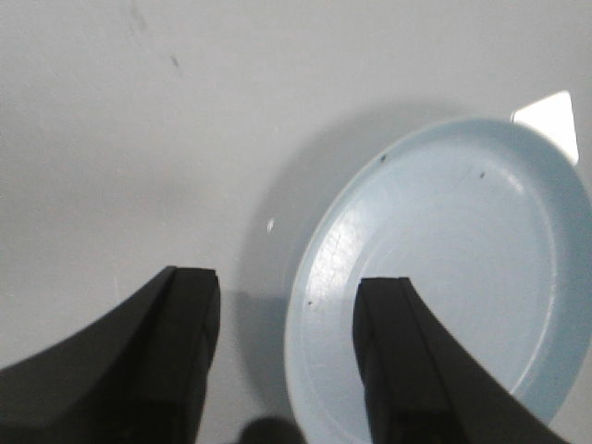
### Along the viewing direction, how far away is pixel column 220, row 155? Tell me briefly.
The camera is separated from pixel column 220, row 155 by 190 millimetres.

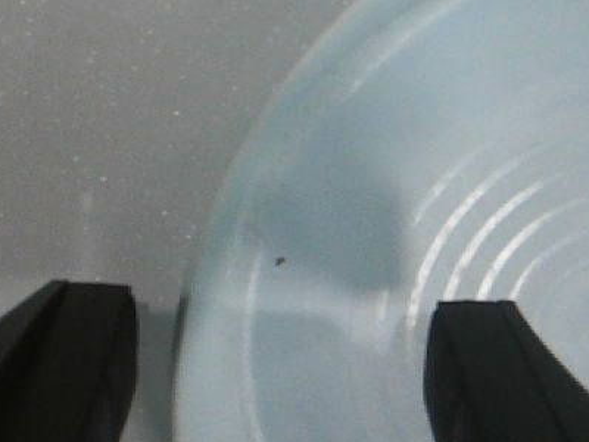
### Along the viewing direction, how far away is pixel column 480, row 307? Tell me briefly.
The camera is separated from pixel column 480, row 307 by 113 millimetres.

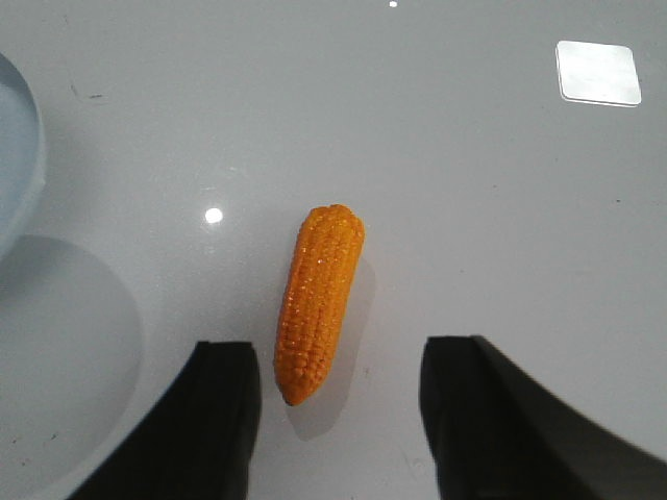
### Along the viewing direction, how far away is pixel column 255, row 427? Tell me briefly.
The camera is separated from pixel column 255, row 427 by 106 millimetres.

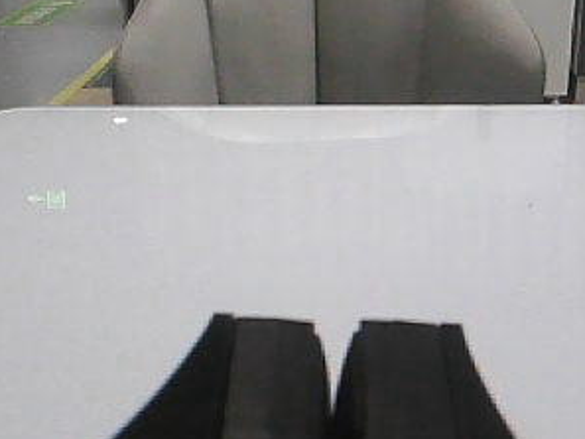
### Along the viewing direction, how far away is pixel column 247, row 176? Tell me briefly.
The camera is separated from pixel column 247, row 176 by 745 millimetres.

